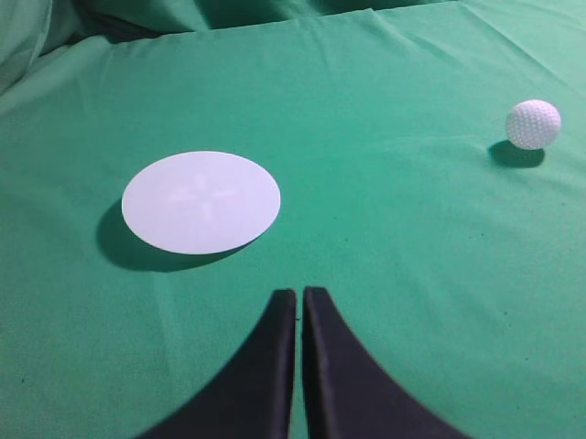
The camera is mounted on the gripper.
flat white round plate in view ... Y
